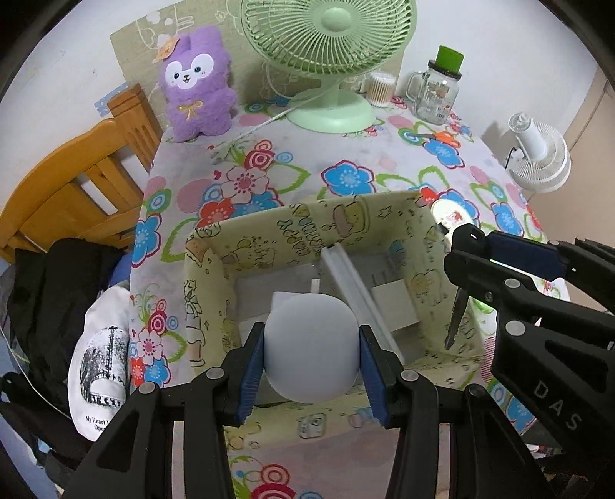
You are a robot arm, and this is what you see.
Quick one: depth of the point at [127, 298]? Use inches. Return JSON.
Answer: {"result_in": 16.1}
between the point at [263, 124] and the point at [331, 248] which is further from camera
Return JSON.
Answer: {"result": "point at [263, 124]"}
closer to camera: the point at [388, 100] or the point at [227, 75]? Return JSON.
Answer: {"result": "point at [227, 75]"}
